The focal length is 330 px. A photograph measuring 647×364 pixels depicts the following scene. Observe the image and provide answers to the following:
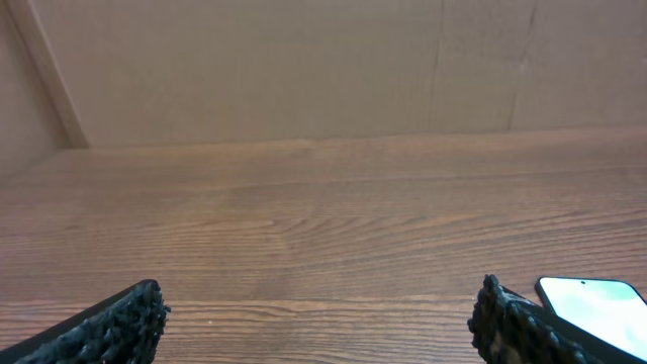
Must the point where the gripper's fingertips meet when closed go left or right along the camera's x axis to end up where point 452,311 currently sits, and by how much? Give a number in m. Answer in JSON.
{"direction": "right", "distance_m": 0.110}

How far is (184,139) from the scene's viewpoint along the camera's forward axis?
63.4 centimetres

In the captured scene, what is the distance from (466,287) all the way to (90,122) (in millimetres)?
696

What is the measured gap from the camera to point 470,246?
34.6 cm

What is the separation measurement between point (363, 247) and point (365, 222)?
0.137ft

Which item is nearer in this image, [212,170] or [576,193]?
[576,193]

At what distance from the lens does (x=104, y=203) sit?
1.537ft

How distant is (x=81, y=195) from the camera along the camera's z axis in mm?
493

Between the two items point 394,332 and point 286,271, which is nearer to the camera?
point 394,332

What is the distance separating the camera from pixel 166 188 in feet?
1.627

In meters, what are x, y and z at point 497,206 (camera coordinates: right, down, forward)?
(0.213, 0.030, 0.403)

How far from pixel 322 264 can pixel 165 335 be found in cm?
15.4

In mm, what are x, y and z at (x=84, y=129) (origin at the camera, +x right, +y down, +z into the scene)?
(-466, -103, 631)

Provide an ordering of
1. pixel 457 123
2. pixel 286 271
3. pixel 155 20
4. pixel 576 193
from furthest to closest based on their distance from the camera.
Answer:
1. pixel 457 123
2. pixel 155 20
3. pixel 576 193
4. pixel 286 271

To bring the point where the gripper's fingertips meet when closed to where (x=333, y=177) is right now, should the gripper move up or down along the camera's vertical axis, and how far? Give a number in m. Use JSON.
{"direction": "up", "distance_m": 0.042}

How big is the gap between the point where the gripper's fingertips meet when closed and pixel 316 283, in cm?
23.1

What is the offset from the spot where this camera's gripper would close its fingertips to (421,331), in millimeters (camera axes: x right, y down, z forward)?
(79, 87, 171)

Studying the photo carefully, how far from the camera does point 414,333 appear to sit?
0.265m

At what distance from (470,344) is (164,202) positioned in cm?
40.8

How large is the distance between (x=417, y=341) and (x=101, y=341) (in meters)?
0.243

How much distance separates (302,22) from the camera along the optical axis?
52.8 cm

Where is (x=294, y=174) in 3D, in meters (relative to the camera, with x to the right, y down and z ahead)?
(-0.046, -0.013, 0.507)

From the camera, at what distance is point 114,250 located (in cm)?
37.9

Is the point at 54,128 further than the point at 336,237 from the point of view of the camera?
Yes

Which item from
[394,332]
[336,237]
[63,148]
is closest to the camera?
[394,332]

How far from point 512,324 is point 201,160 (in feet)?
1.844

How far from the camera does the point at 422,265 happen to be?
328 millimetres
